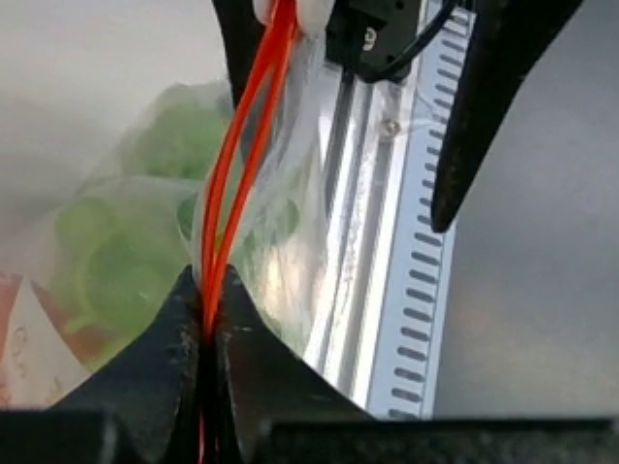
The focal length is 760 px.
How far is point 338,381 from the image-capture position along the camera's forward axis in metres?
0.401

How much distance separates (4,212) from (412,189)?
23.0 centimetres

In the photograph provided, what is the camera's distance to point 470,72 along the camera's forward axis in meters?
0.135

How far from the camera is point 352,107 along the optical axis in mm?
448

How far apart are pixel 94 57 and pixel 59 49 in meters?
0.018

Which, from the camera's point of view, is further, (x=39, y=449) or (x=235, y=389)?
(x=235, y=389)

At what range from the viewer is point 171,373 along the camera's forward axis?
0.303 ft

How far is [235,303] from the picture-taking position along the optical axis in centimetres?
12.3

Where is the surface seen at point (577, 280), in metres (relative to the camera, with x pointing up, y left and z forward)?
(-0.029, -0.162, 0.489)

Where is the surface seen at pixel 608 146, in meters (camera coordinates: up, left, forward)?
(0.058, -0.198, 0.531)

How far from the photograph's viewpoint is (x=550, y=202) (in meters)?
0.496

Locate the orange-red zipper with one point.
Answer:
[239, 158]

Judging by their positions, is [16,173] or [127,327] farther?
[16,173]

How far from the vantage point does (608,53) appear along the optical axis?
555mm

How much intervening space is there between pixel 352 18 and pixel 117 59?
14.4 cm

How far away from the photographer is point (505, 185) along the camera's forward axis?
484 mm

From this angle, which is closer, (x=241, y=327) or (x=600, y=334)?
(x=241, y=327)
